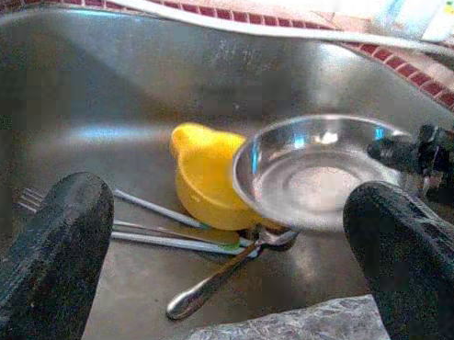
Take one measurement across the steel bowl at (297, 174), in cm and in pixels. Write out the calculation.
Physical size ≈ 13.0 cm
Edges: (233, 177), (394, 170)
Size in the image = √((394 − 233)² + (177 − 170)²) = 161 px
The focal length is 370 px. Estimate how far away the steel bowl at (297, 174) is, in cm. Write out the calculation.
Distance from the camera = focal length × physical size / size in the image = 370 × 13.0 / 161 = 29.9 cm
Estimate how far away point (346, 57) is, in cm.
42.8
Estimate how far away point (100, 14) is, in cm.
33.0
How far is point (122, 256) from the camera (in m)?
0.31
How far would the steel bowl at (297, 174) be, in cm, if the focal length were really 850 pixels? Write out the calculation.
Distance from the camera = focal length × physical size / size in the image = 850 × 13.0 / 161 = 68.6 cm
